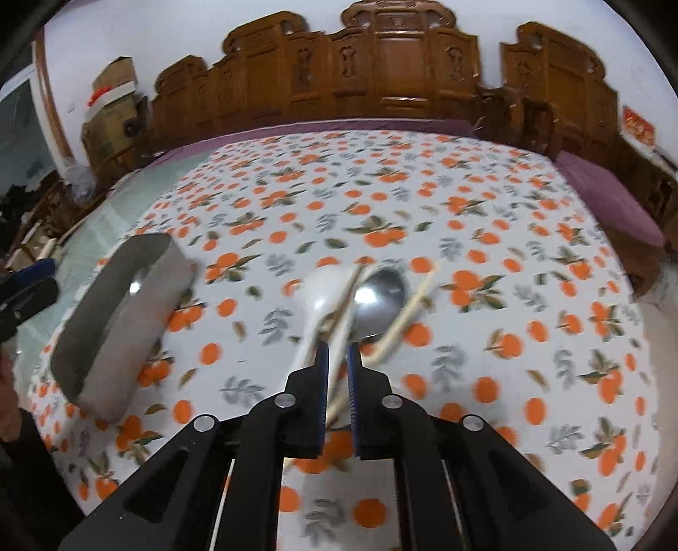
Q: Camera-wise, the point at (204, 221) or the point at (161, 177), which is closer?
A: the point at (204, 221)
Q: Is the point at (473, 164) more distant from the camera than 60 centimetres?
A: no
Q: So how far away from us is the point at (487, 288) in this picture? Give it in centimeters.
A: 20.7 centimetres
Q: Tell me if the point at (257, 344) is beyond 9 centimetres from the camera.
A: yes
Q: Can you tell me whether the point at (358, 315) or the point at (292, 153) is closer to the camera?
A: the point at (358, 315)
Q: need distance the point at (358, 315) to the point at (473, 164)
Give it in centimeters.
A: 36.8 centimetres
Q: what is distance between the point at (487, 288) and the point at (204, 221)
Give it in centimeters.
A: 37.6 centimetres
